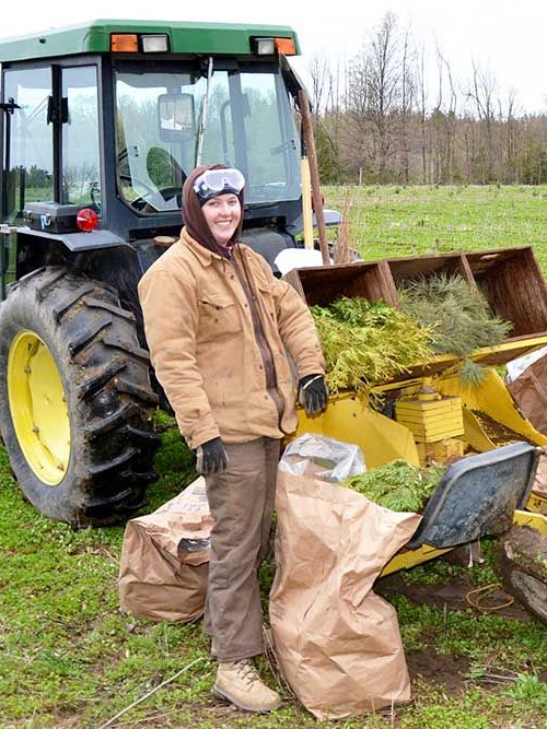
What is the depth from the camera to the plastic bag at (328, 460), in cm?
423.4
